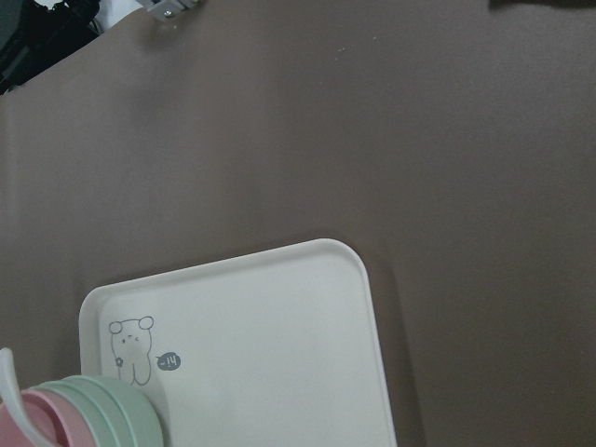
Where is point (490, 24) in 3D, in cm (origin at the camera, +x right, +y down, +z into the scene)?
(13.4, -13.9, 30.1)

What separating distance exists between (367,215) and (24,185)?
433 millimetres

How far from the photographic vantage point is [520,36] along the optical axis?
11.50 inches

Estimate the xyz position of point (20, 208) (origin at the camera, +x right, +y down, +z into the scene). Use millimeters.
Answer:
(-338, -17, 521)

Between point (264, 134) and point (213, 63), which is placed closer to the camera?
point (264, 134)

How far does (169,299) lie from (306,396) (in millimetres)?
158

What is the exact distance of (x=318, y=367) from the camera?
12.95 inches

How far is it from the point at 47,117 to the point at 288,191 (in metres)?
0.345

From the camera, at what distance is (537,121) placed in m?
0.282

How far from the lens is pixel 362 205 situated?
329mm

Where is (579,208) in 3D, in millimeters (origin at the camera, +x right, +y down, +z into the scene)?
(174, -9, 267)

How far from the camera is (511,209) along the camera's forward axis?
284mm

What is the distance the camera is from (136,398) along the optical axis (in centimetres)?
36.1

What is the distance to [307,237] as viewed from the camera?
0.347 meters

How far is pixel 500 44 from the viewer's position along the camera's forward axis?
0.297 meters

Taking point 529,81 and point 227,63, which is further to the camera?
point 227,63

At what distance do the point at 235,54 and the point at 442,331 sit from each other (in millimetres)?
297

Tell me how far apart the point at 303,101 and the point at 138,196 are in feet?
0.645

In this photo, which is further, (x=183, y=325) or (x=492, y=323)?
(x=183, y=325)

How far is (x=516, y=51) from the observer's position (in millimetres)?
292

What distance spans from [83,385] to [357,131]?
29.6 centimetres

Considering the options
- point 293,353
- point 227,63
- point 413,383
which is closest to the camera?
point 413,383

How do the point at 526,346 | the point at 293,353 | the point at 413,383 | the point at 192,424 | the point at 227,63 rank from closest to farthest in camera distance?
the point at 526,346
the point at 413,383
the point at 293,353
the point at 192,424
the point at 227,63
